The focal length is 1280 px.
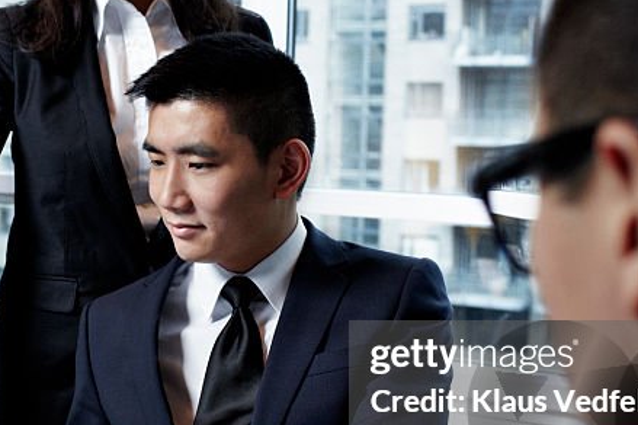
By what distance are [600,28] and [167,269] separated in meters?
1.34

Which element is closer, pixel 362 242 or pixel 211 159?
pixel 211 159

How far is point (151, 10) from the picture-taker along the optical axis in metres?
2.09

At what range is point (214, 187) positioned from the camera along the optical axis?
5.78 feet

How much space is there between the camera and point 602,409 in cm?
65

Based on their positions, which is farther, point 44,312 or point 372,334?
point 44,312

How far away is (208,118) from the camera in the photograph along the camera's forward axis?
1782 millimetres

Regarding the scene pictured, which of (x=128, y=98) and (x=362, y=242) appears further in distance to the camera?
(x=362, y=242)

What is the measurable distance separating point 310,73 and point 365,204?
1.19 feet

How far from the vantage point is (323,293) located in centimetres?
175

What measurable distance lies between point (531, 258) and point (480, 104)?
2.24 metres

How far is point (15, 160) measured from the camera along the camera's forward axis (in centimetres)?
210

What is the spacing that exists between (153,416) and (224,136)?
397 millimetres

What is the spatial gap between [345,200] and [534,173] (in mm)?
2389

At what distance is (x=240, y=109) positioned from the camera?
1.79 meters

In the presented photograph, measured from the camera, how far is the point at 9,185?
11.4ft

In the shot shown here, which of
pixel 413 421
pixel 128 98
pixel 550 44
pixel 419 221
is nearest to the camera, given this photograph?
pixel 550 44

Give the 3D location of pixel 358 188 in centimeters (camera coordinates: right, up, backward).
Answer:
(9, 6, -298)

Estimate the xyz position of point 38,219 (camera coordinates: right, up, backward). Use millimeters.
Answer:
(-458, -11, -2071)

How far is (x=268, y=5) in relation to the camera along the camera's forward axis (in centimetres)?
306

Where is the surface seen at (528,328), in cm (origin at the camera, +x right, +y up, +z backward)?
(43, -24, -270)

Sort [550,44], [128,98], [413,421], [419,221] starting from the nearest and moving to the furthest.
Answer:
[550,44] < [413,421] < [128,98] < [419,221]

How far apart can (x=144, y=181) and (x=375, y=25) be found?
1.03 metres
